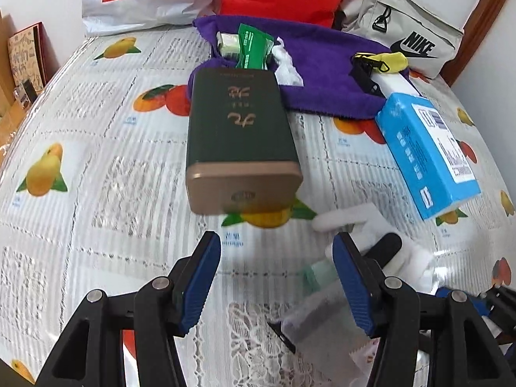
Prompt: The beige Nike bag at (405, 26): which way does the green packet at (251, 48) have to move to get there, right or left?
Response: right

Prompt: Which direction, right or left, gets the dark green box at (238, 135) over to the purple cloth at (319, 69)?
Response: right

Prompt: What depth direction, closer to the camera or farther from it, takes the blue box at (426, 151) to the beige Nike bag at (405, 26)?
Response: farther

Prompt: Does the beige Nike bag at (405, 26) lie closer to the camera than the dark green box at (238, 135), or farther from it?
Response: farther

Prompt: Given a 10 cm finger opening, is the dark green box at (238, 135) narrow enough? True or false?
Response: True.

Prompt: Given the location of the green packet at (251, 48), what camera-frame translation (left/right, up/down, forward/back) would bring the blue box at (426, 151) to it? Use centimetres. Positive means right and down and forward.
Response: (-19.7, -14.0, 5.5)

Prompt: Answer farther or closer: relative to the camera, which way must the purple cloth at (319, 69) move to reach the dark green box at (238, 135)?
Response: closer

